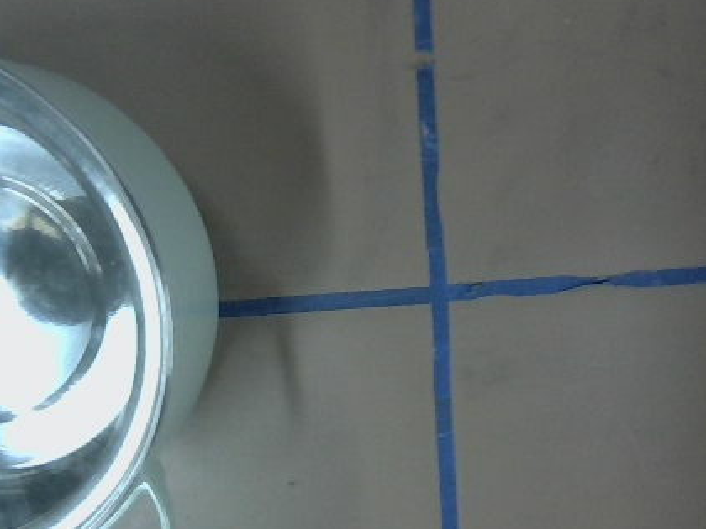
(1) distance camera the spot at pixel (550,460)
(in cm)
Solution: Approx. 46.1 cm
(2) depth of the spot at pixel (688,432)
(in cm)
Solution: Approx. 46.2 cm
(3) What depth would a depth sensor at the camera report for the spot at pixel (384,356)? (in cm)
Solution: Approx. 45.0 cm
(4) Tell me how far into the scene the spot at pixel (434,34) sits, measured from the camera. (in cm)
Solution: Approx. 43.1 cm
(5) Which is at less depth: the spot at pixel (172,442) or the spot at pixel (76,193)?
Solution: The spot at pixel (76,193)
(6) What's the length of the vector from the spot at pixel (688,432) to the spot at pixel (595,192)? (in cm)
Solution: Approx. 15.2 cm
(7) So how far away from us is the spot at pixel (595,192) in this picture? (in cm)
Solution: Approx. 44.4 cm
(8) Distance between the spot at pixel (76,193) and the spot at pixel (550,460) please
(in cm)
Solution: Approx. 30.7 cm
